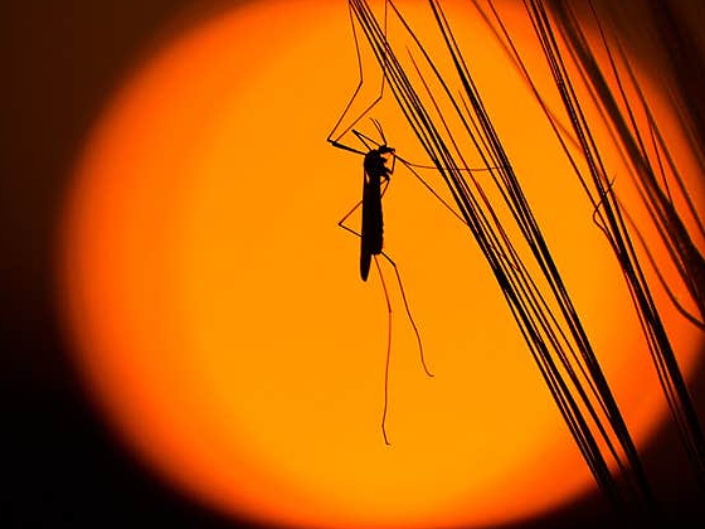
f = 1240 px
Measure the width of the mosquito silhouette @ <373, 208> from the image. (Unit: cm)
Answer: 1.0 centimeters
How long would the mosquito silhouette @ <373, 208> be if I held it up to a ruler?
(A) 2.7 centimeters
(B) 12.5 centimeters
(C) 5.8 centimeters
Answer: A
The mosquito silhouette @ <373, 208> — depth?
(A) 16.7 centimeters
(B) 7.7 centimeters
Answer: B
